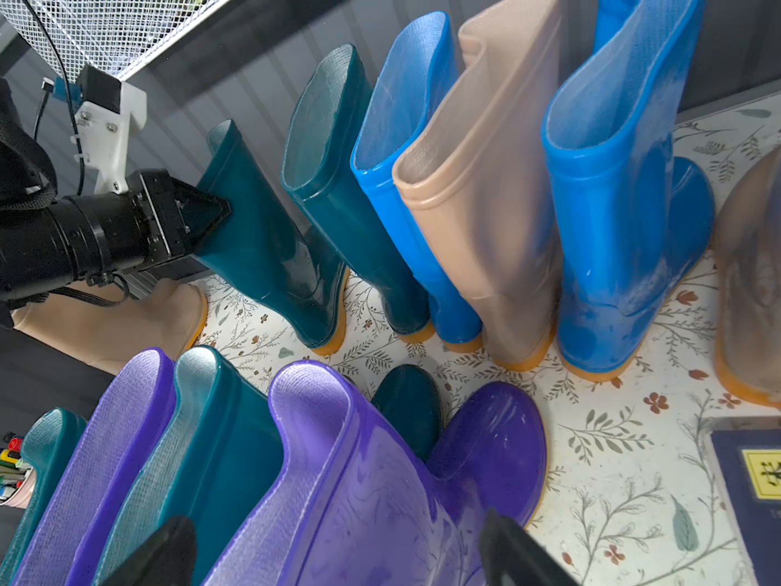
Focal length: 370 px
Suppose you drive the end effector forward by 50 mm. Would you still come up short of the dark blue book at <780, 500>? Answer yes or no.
yes
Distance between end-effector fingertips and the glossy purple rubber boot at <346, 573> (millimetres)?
69
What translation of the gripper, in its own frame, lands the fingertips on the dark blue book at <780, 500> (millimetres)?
295 to the right, 123 down and 115 forward
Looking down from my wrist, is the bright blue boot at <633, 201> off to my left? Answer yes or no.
no
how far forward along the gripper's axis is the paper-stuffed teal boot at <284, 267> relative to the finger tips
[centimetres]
35.5
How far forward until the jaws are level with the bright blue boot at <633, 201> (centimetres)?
12.9
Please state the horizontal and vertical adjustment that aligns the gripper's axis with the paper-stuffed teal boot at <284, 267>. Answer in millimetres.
73 to the left and 51 down
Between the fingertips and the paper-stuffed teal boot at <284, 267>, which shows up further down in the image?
the fingertips
